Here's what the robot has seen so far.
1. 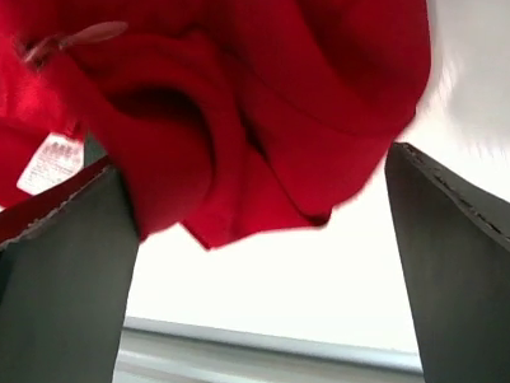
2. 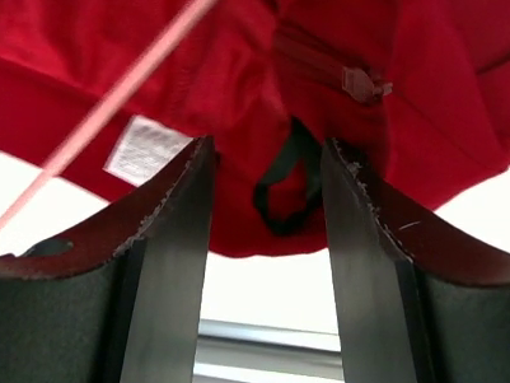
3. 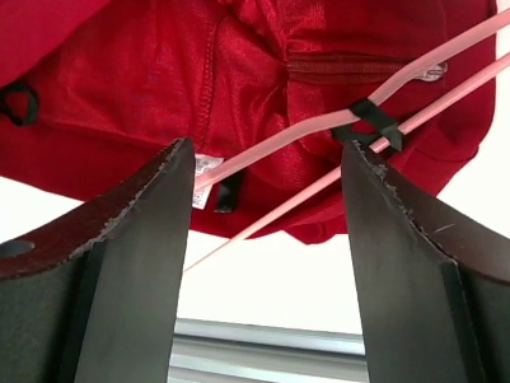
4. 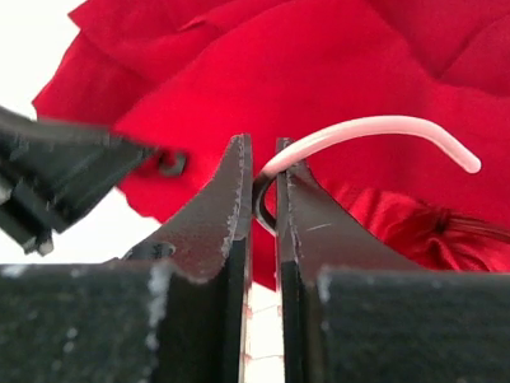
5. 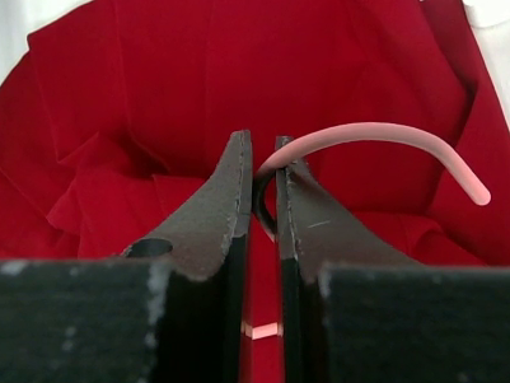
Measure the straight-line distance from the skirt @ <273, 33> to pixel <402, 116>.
Approx. 101 mm.

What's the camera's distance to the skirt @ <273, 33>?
Approx. 323 mm.

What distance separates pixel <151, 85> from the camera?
Approx. 361 mm.

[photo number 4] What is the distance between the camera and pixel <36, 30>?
Approx. 542 mm.

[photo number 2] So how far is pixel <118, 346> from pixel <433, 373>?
Approx. 42 mm.

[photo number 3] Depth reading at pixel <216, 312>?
Approx. 365 mm.

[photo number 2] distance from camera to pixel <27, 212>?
Approx. 320 mm.

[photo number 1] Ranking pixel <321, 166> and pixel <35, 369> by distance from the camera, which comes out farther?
Pixel <321, 166>.

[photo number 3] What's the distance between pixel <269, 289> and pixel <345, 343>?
Approx. 59 mm.

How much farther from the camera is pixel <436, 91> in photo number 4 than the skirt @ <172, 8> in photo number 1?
142 mm.

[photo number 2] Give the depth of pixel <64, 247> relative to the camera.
Approx. 79 mm.

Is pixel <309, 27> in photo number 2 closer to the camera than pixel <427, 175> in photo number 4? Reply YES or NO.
YES.

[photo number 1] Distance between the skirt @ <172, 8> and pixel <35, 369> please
Approx. 131 mm.

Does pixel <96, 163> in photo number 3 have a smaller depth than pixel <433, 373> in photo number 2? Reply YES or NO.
NO.

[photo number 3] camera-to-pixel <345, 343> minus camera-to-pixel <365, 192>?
Approx. 201 mm.

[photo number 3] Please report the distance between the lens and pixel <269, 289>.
Approx. 337 mm.

